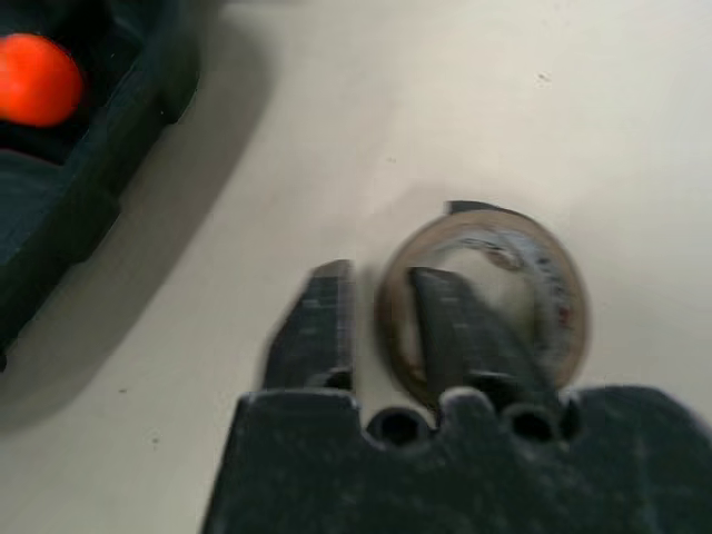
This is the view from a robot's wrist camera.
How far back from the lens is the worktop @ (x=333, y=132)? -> 12.9 cm
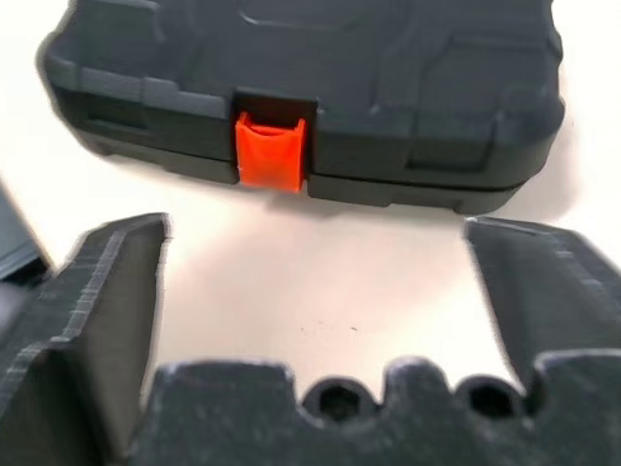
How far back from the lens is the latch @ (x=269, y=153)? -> 20.4 cm
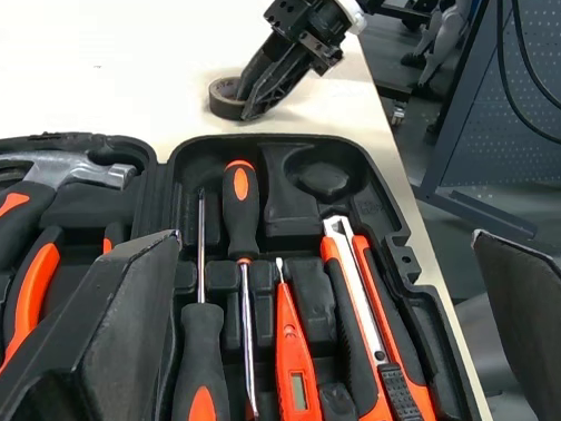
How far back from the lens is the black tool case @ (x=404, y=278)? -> 23.8 cm
